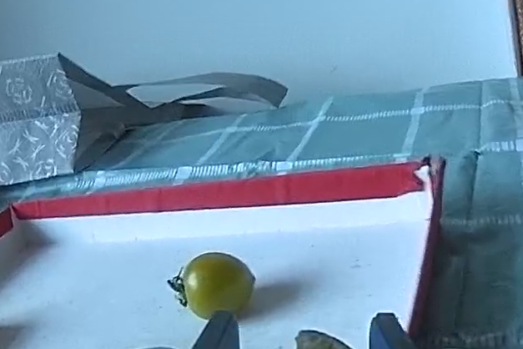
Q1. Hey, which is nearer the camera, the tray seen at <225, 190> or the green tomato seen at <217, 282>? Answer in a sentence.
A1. Measured from the camera, the closer of the tray seen at <225, 190> and the green tomato seen at <217, 282> is the green tomato.

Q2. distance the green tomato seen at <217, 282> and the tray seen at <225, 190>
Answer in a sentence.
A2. The distance from the green tomato seen at <217, 282> to the tray seen at <225, 190> is 4.1 in.

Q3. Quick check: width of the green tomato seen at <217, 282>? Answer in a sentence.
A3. Edge to edge, the green tomato seen at <217, 282> spans 1.4 in.

